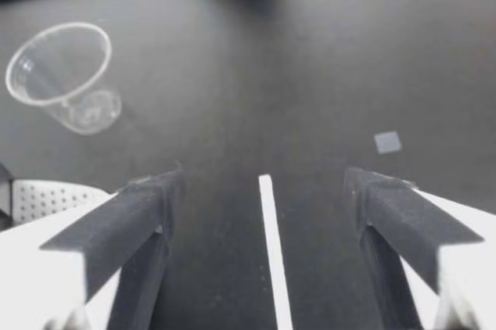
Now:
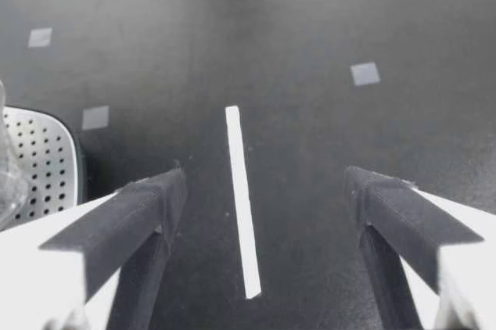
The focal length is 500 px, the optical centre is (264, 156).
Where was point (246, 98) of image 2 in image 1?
[277, 167]
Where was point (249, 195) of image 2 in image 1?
[282, 260]
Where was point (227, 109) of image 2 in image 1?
[260, 178]
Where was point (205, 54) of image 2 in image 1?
[238, 126]
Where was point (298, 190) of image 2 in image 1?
[328, 254]
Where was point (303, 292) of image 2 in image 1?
out of view
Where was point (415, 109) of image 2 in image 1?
[436, 175]
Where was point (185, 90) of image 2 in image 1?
[221, 160]
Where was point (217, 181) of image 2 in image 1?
[252, 247]
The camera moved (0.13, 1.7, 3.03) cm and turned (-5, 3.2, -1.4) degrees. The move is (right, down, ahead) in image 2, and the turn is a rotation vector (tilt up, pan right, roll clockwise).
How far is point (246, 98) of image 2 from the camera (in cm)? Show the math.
Same point in image 1: (277, 167)
Lens distortion: small
Corrected for the turn = (277, 167) rotated by (5, -3.2, 1.4) degrees = (249, 123)
Shift in y = 123 - 98 = 25 px
Pixels from centre = 123 - 156 = -33 px
Depth = (focal length × move down - pixels from centre × move ahead) / shift = (500 × 1.7 - (-33) × 3.03) / 25 = (850 - (-99.99)) / 25 = 949.99 / 25 = 38.0 cm
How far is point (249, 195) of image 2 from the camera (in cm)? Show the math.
Same point in image 1: (282, 260)
Lens distortion: small
Corrected for the turn = (282, 260) rotated by (5, -3.2, 1.4) degrees = (252, 215)
Shift in y = 215 - 195 = 20 px
Pixels from centre = 215 - 156 = 59 px
Depth = (focal length × move down - pixels from centre × move ahead) / shift = (500 × 1.7 - 59 × 3.03) / 20 = (850 - 178.77) / 20 = 671.23 / 20 = 33.6 cm
